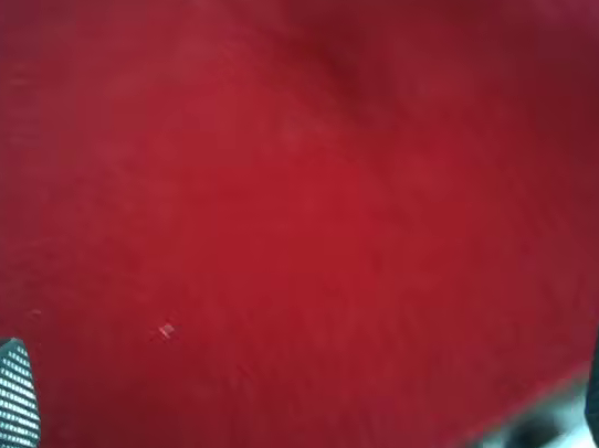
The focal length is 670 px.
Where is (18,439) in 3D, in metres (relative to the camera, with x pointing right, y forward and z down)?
(-0.046, 0.112, 0.036)

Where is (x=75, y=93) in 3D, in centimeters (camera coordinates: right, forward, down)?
(-12.5, 37.8, -7.3)

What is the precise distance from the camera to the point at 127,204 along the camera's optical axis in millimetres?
362

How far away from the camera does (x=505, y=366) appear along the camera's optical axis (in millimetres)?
357

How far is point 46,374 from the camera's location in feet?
1.094

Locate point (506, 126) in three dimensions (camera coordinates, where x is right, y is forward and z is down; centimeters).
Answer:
(12.1, 39.8, -5.7)

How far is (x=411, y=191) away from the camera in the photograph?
380 mm

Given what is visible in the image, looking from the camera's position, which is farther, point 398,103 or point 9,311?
point 398,103

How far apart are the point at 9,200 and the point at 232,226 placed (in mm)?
118

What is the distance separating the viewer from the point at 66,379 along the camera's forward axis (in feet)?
1.095

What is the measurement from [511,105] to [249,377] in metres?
0.220

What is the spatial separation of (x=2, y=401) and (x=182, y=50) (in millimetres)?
315

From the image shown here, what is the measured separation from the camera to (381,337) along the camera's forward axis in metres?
0.355

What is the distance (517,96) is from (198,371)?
244 millimetres

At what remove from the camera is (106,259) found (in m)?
0.352

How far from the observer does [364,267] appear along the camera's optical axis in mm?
365

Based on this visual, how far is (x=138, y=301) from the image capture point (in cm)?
34.8

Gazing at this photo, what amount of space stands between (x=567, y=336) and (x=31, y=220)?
0.291 meters

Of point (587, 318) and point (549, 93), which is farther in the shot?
point (549, 93)

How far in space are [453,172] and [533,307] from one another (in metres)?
0.086
